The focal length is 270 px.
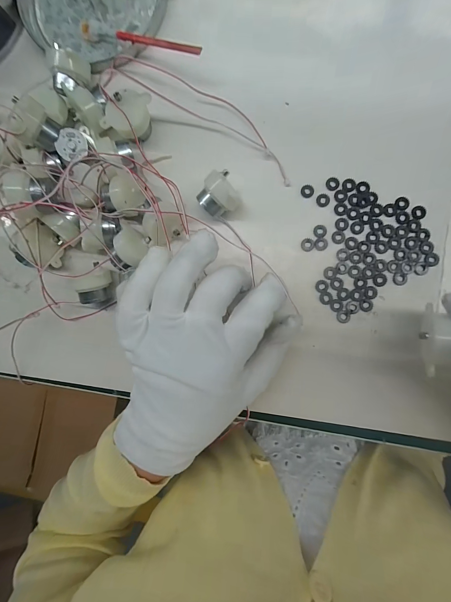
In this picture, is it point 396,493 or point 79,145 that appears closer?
point 396,493

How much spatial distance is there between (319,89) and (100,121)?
182 mm

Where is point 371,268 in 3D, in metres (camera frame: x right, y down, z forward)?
(0.118, -0.026, 0.217)

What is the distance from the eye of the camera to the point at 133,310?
6.66 inches

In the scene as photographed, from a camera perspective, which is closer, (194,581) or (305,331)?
(194,581)

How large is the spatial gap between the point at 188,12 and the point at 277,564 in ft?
1.367

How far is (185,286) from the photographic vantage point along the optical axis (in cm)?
16.4

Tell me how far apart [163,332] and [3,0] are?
1.040ft

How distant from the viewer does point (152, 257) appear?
0.170m

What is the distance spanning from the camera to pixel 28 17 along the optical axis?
0.240 m

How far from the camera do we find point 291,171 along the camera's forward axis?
0.737ft

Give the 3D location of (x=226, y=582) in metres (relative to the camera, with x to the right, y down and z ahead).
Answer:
(0.000, 0.158, 0.151)

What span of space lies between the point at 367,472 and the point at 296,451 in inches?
2.22

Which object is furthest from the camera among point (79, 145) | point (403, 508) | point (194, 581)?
point (79, 145)

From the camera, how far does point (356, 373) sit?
0.221 meters

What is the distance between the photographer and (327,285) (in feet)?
0.726

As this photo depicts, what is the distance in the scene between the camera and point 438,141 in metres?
0.212

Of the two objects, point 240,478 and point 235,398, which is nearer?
point 235,398

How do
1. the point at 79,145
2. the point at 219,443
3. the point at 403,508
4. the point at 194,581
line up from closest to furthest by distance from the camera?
1. the point at 194,581
2. the point at 403,508
3. the point at 79,145
4. the point at 219,443

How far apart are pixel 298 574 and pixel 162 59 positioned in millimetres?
392

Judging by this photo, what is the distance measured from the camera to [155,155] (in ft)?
0.767

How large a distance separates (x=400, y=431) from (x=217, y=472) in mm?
152

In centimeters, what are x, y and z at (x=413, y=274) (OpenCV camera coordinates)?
(14.9, -2.1, 21.3)
